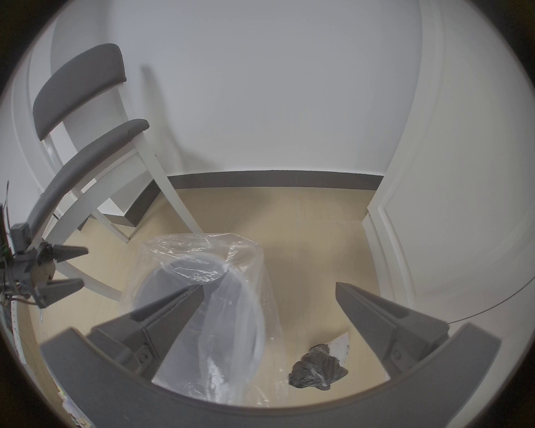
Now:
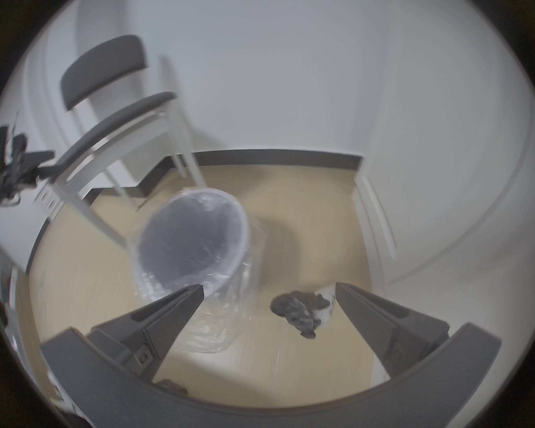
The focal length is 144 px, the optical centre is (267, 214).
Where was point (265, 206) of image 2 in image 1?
[268, 241]
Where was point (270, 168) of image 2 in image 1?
[270, 191]
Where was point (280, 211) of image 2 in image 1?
[286, 247]
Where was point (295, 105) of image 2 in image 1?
[299, 120]
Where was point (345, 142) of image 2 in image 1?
[354, 161]
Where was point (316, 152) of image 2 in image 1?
[322, 172]
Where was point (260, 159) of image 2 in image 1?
[259, 181]
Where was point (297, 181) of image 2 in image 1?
[302, 207]
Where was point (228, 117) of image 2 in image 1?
[222, 135]
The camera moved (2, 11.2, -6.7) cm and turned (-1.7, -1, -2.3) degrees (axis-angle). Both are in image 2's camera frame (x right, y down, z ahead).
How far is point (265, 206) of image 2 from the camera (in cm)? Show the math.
Same point in image 1: (268, 241)
Lens distortion: small
Without the rotation = (268, 241) rotated by (1.7, 1, 2.3) degrees = (270, 237)
Shift in y = 237 − 206 = 31 px
Pixels from centre = 237 − 214 = 23 px
Depth = (focal length × move down − pixels from centre × move ahead) ÷ shift = (144 × 11.2 − 23 × (-6.7)) ÷ 31 = (1612.8 − (-154.1)) ÷ 31 = 1766.9 ÷ 31 = 57.0 cm
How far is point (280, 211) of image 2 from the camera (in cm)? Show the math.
Same point in image 1: (286, 247)
Lens distortion: small
Without the rotation = (286, 247) rotated by (1.7, 1, 2.3) degrees = (287, 243)
Shift in y = 243 − 211 = 32 px
Pixels from centre = 243 − 214 = 29 px
Depth = (focal length × move down − pixels from centre × move ahead) ÷ shift = (144 × 11.2 − 29 × (-6.7)) ÷ 32 = (1612.8 − (-194.3)) ÷ 32 = 1807.1 ÷ 32 = 56.5 cm
